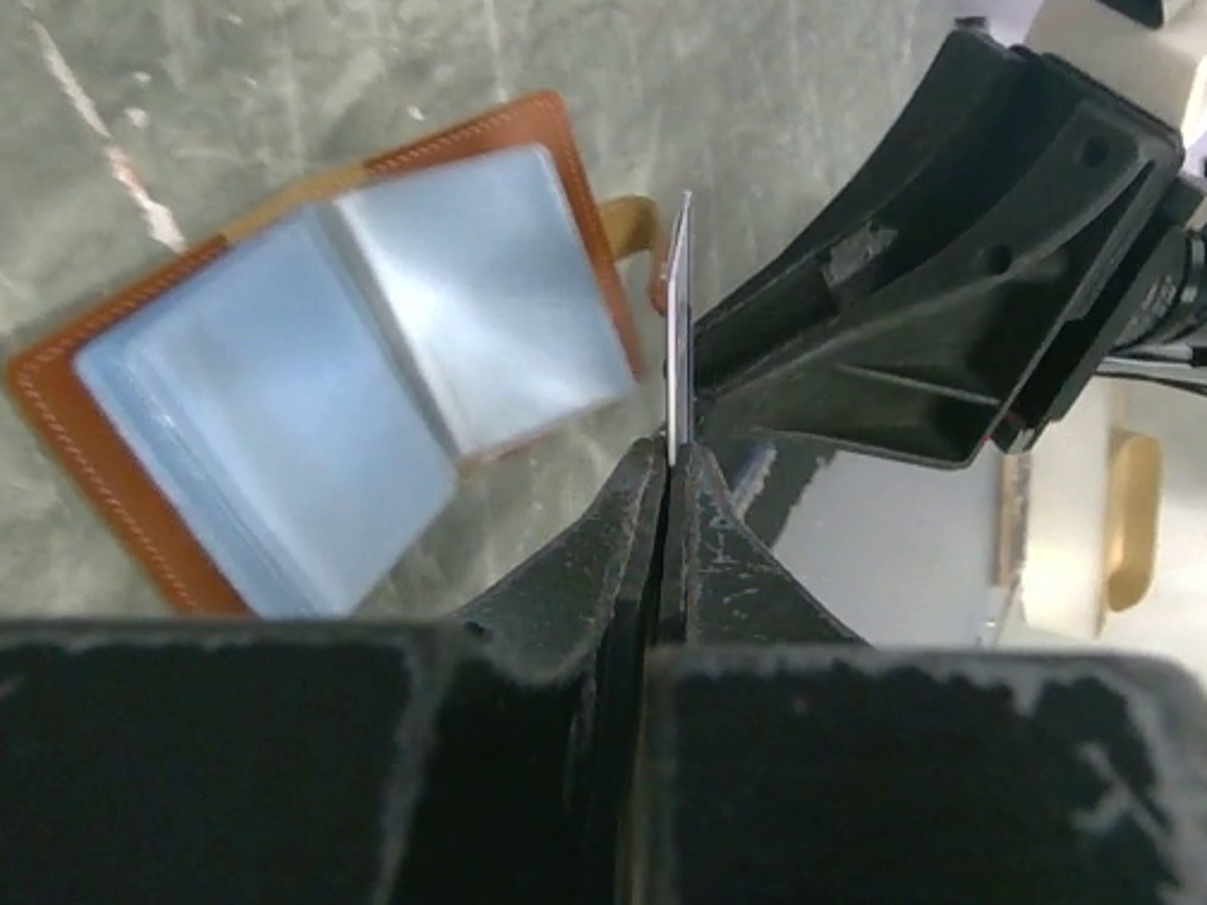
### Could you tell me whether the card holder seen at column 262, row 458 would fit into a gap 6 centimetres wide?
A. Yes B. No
B

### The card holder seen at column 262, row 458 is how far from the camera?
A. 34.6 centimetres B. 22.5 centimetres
B

